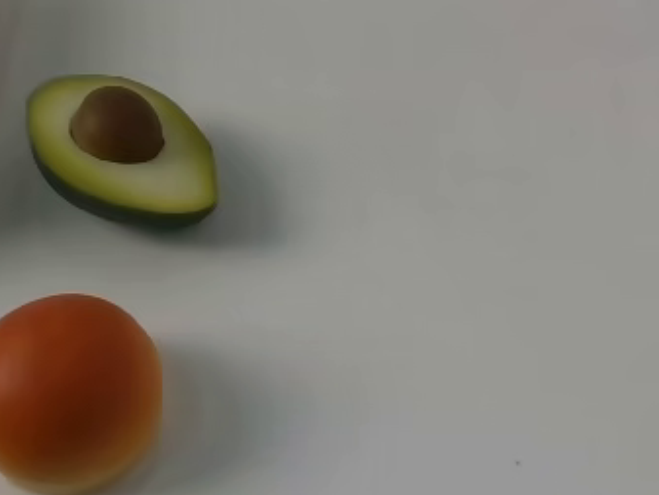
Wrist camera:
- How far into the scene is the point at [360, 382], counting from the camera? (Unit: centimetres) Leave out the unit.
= 44.1
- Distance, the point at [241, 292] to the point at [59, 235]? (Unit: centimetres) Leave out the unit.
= 8.4
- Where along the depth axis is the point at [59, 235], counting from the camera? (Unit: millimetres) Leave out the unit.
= 489
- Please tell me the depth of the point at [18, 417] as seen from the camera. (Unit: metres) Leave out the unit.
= 0.386
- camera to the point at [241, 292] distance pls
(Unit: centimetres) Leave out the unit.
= 46.8
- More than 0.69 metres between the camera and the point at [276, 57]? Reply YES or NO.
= NO
